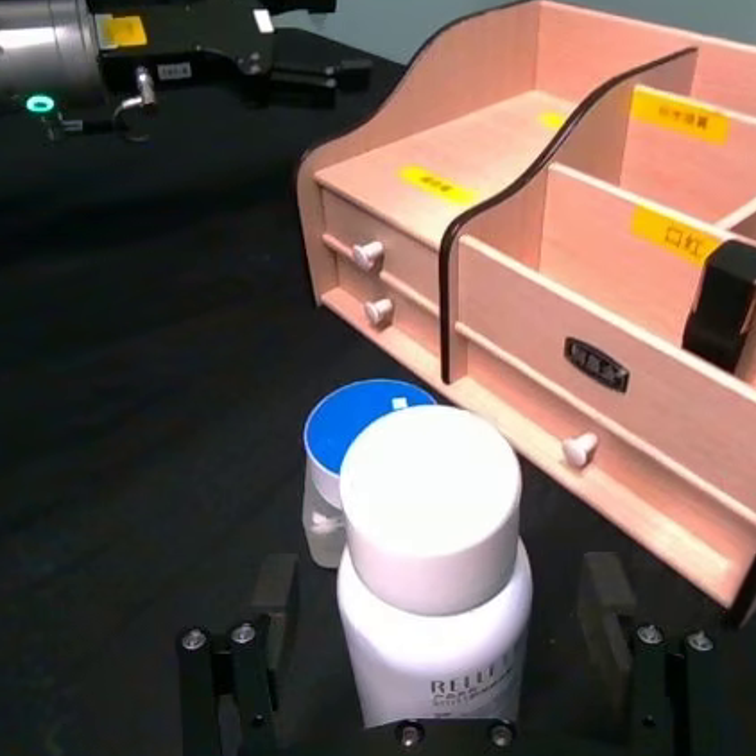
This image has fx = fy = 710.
Do you know how wide the broad rounded white cap near (430, 477) is? Give it in cm. Round it. Answer in a sentence. The broad rounded white cap near (430, 477) is roughly 3 centimeters across.
quick check: the broad rounded white cap near (430, 477) or the round blue lid near (346, 411) closer to cam? Answer in a sentence. For the broad rounded white cap near (430, 477) versus the round blue lid near (346, 411), closer to the camera is the broad rounded white cap.
